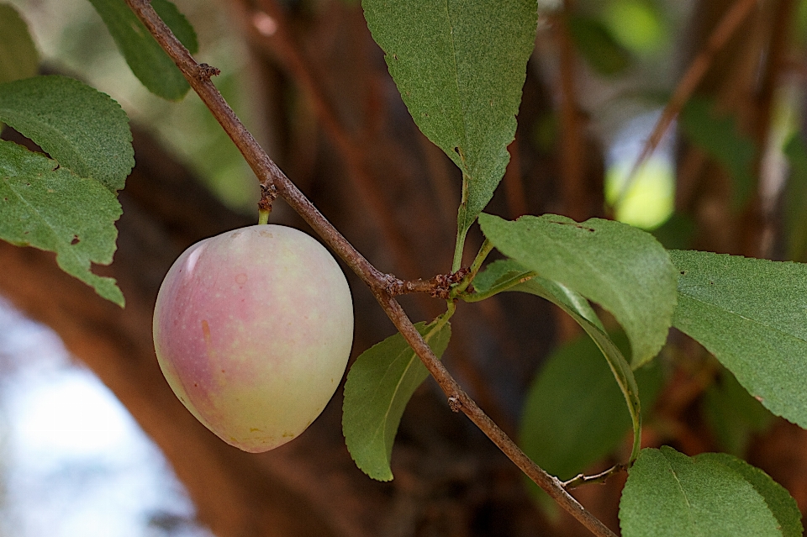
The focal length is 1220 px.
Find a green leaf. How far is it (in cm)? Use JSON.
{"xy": [598, 270], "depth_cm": 20.4}
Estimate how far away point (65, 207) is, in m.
0.216
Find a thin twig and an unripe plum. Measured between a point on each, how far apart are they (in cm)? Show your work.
Thin twig: at (593, 477), depth: about 24.6 cm
Unripe plum: at (254, 332), depth: about 22.3 cm
Offset across the image: about 7.3 cm
Depth offset = 24.6 - 22.3 = 2.3 cm
Straight-line distance = sqrt(offset across the image^2 + depth offset^2) = sqrt(7.3^2 + 2.3^2) = 7.7 cm
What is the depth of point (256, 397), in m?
0.226
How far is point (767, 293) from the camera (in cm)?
23.8
